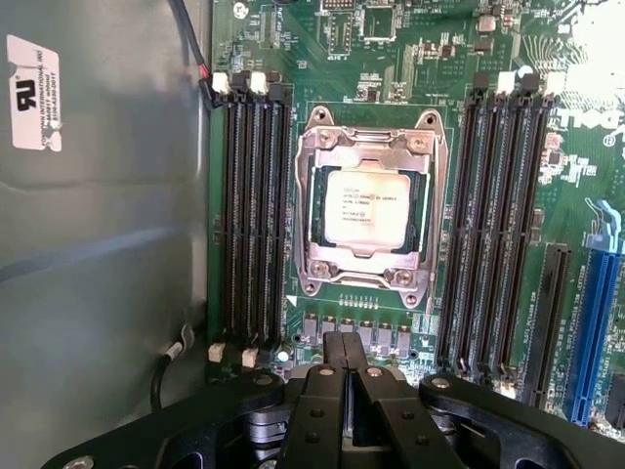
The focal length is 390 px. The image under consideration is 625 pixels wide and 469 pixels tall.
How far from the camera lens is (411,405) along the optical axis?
0.293 ft

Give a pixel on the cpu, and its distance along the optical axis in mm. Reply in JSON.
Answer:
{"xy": [365, 207], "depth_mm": 200}

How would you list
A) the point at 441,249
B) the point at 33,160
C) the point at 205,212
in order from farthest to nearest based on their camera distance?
the point at 205,212, the point at 441,249, the point at 33,160

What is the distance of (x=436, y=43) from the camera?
18.8 cm

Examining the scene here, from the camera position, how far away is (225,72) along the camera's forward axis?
0.194 metres

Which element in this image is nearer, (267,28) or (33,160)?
(33,160)

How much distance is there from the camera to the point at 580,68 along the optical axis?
17.8 cm

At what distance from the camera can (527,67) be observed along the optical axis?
0.571ft

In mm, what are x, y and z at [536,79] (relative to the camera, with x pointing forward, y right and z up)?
(166, 98, 70)

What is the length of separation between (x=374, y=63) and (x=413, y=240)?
0.093 metres

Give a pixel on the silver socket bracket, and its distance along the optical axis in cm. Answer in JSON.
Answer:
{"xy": [369, 147], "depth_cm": 19.6}

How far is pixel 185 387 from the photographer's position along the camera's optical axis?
221 mm

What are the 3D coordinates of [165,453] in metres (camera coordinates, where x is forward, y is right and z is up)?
(0.076, -0.029, -0.043)

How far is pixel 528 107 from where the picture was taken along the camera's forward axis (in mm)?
175

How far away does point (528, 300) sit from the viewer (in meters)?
0.199

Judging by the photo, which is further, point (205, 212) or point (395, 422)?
point (205, 212)

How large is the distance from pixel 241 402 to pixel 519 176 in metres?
0.166

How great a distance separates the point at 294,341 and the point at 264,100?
0.136 meters

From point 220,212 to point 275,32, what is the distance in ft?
0.336
